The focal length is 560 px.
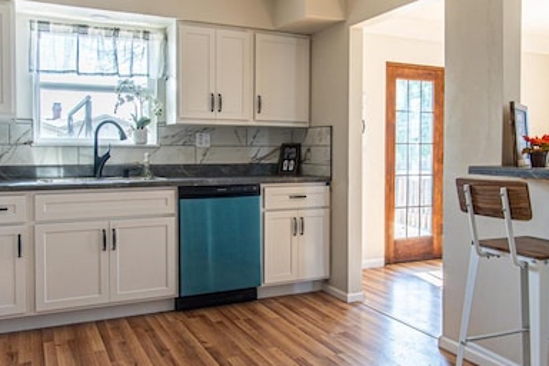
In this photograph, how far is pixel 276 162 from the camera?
4.95 meters

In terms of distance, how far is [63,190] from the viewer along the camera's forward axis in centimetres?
361

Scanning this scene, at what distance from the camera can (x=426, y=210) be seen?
19.8 ft

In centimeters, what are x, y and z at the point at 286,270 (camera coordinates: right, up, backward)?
(10, -69, -435)

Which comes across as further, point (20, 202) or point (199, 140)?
point (199, 140)

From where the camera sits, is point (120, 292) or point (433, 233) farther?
point (433, 233)

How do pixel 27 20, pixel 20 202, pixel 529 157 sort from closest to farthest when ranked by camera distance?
pixel 529 157 → pixel 20 202 → pixel 27 20

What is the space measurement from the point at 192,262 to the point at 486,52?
7.73 ft

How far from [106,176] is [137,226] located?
671 millimetres

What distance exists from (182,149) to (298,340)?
6.45 feet

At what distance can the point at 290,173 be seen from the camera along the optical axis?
4759 mm

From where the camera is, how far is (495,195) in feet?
7.48

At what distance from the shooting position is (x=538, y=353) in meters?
1.99

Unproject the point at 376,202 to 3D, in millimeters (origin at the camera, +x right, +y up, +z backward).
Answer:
(1044, -201, -5690)

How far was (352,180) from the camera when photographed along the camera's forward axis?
4.29m

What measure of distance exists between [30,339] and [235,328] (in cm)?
125

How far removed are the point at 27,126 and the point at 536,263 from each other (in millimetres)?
3476

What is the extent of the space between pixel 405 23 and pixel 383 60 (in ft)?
1.38

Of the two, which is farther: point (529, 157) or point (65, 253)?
point (65, 253)

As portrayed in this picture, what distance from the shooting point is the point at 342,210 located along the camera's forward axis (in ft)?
14.3

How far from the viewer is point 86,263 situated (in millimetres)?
3680

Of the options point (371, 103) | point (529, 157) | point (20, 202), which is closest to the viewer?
point (529, 157)

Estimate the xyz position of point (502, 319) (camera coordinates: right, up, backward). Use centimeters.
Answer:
(117, -70, -281)
